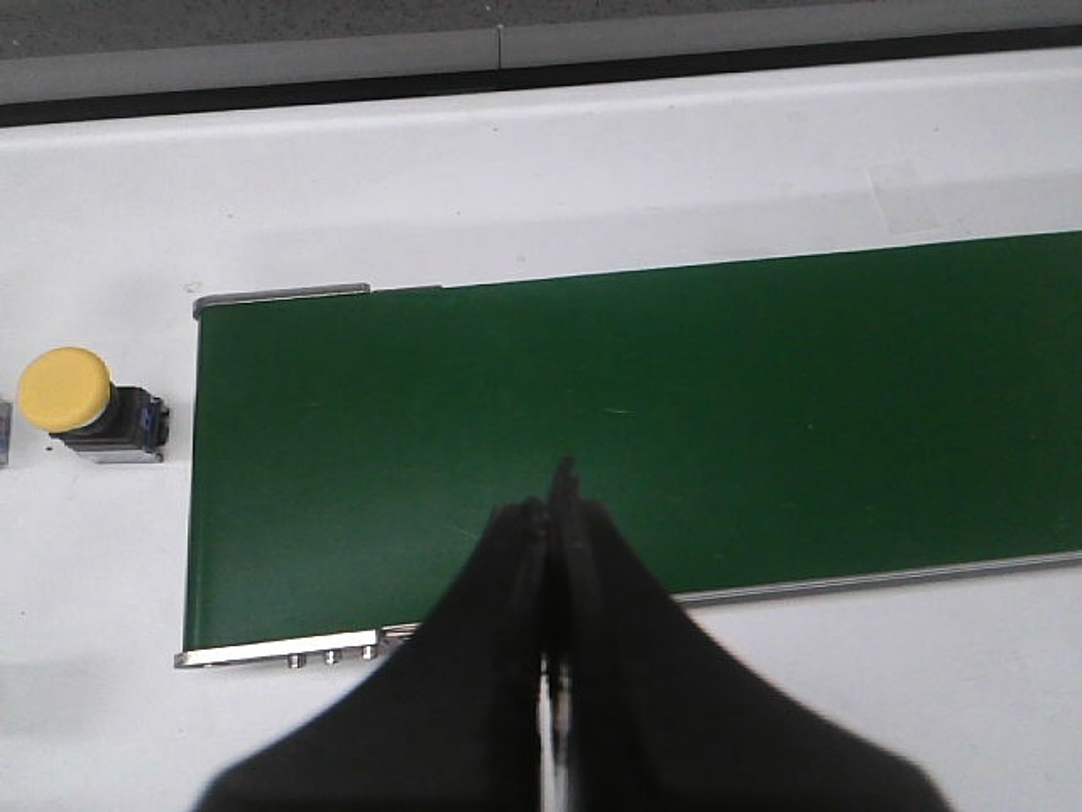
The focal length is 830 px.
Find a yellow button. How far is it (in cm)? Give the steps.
Pixel: (65, 384)
Opposite edges: (64, 347), (64, 430)
Size in pixels = 430 − 347 = 83 px
True size ≈ 3.6 cm
Distance from the camera = focal length × true size / size in pixels = 830 × 3.6 / 83 = 36.0 cm
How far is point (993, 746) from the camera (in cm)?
38.1
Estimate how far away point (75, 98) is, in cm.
49.3
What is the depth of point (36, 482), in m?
0.413
